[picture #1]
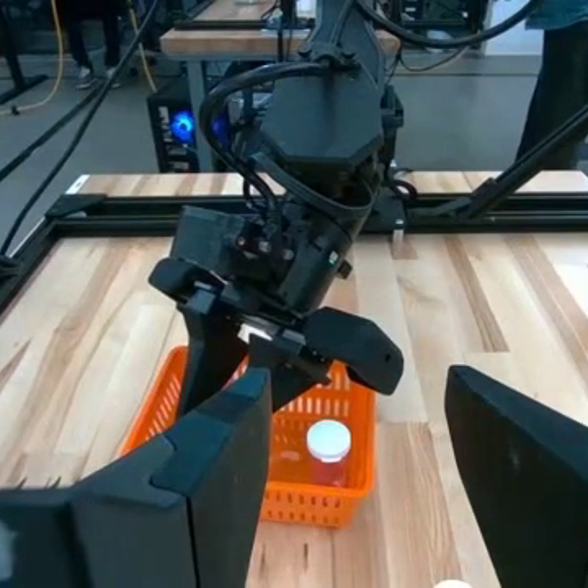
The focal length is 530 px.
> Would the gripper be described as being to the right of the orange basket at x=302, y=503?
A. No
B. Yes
B. Yes
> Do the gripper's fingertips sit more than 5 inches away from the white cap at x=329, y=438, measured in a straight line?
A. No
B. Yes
B. Yes
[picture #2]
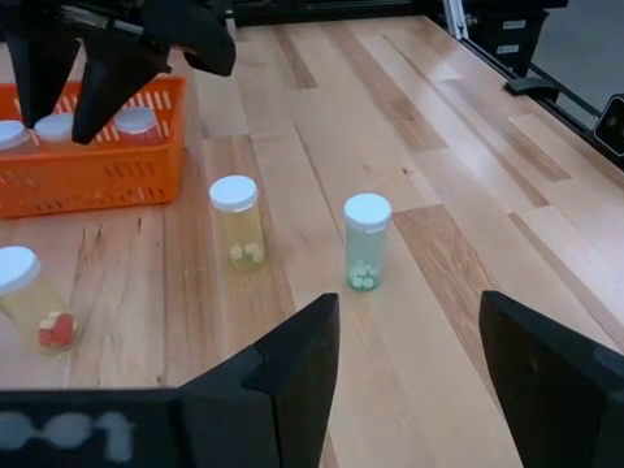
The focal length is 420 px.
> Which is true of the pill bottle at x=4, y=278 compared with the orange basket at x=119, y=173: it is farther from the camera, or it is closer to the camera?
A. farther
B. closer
B. closer
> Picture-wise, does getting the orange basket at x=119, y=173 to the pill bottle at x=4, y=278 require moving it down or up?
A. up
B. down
B. down
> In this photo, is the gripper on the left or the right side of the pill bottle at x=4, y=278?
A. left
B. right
B. right
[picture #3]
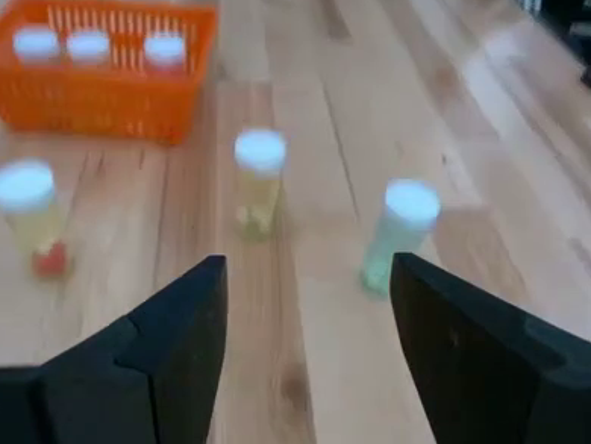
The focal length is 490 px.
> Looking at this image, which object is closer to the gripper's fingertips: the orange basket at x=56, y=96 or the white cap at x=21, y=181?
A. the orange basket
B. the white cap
B. the white cap
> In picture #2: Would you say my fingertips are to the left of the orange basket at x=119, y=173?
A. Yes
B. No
B. No
